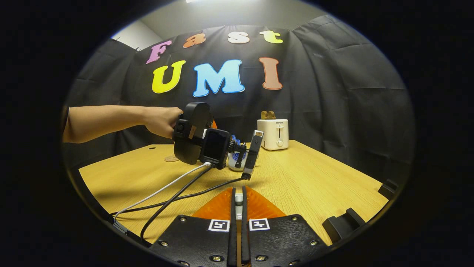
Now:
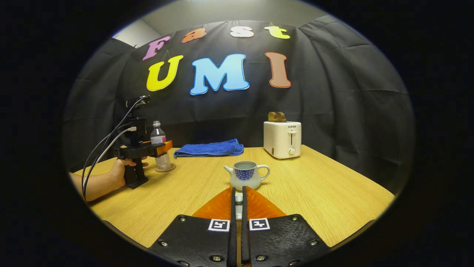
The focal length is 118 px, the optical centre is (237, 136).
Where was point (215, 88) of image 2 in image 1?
[215, 91]
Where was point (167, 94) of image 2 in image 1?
[171, 96]
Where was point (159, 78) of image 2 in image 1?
[164, 81]
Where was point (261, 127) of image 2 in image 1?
[255, 125]
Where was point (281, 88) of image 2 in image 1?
[273, 90]
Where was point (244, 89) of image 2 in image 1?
[240, 92]
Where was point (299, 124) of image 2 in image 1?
[286, 120]
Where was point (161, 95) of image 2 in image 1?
[166, 97]
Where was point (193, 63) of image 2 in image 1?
[195, 68]
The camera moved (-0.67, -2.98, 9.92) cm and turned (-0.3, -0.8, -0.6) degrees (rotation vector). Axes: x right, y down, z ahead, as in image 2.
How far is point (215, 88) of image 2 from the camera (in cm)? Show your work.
Same point in image 1: (215, 91)
Lens distortion: too large to triangulate
Depth by eye ~ 63.2 cm
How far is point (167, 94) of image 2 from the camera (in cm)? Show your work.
Same point in image 1: (171, 96)
Lens distortion: too large to triangulate
Depth by eye ~ 62.7 cm
